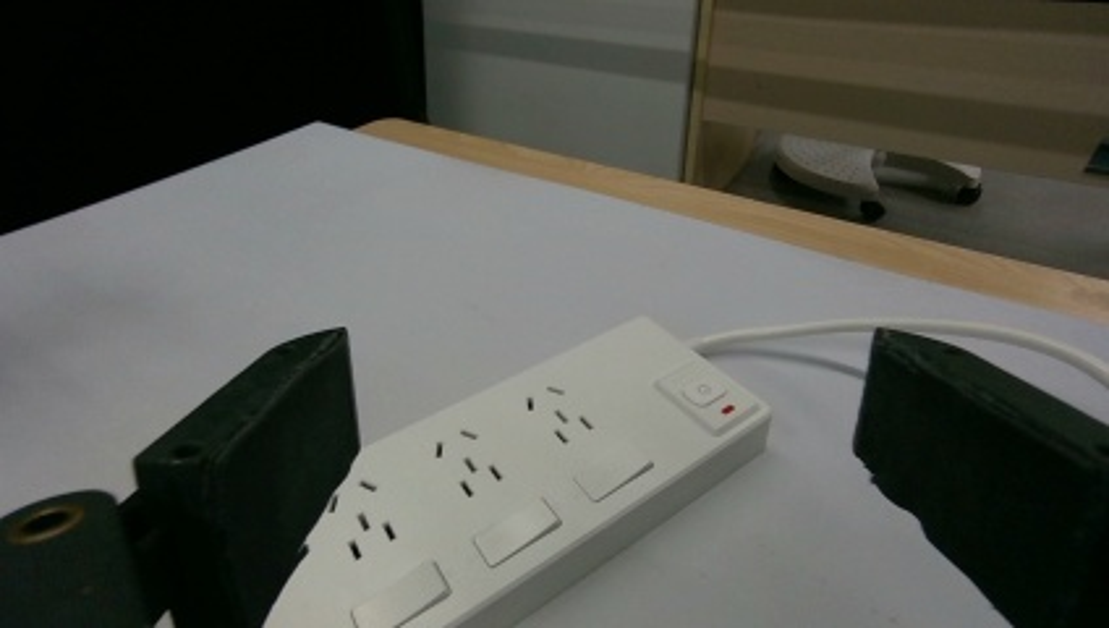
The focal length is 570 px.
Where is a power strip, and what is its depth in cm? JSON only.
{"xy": [503, 495], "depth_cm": 21.1}
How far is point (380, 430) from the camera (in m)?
0.270
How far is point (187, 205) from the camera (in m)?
0.472
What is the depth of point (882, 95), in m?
1.218
